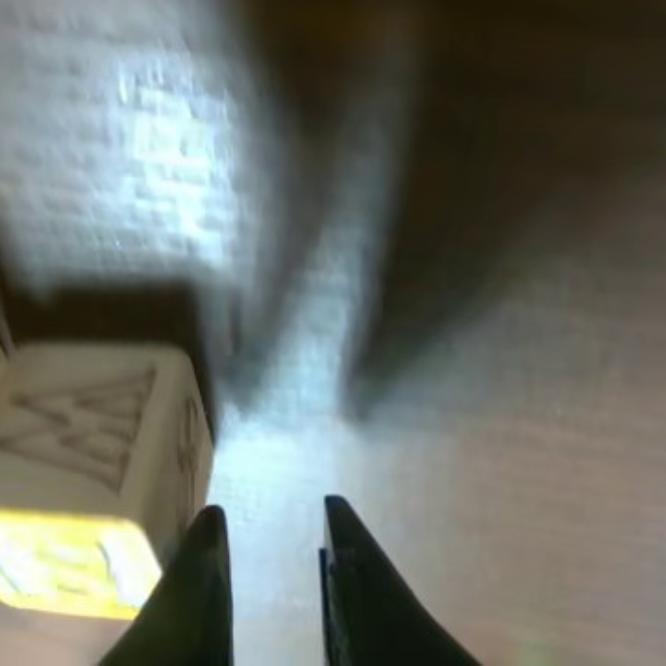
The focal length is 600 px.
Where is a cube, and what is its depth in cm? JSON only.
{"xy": [69, 500], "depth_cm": 7.4}
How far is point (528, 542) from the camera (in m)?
0.12
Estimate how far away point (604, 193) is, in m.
0.07
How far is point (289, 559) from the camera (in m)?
0.14
